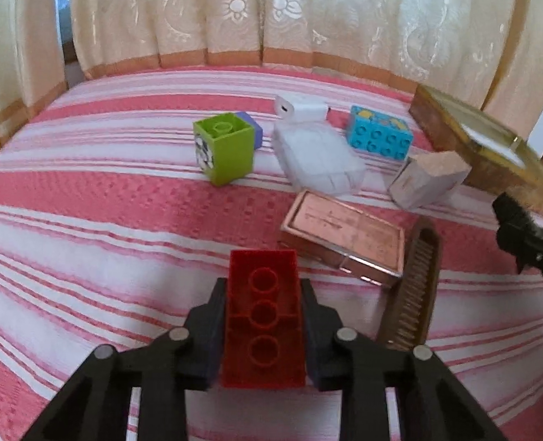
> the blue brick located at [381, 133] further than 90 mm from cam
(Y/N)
Y
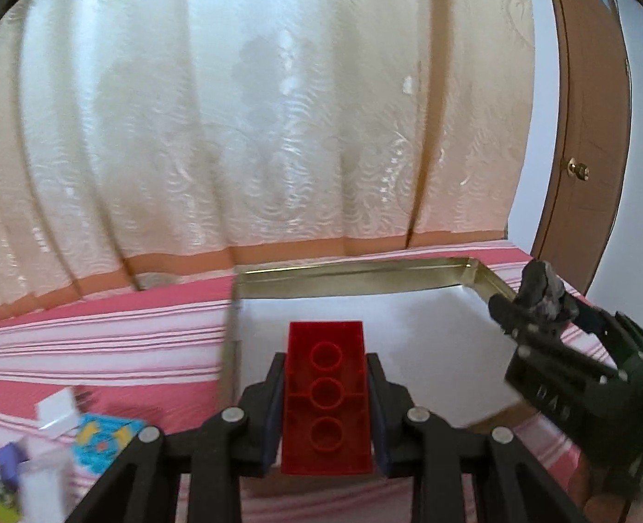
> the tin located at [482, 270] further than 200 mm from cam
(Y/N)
Y
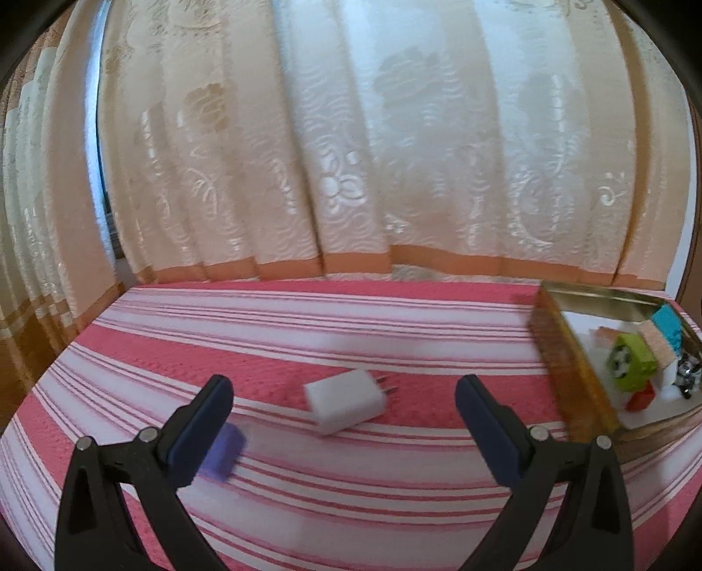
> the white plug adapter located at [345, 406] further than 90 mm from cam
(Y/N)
Y
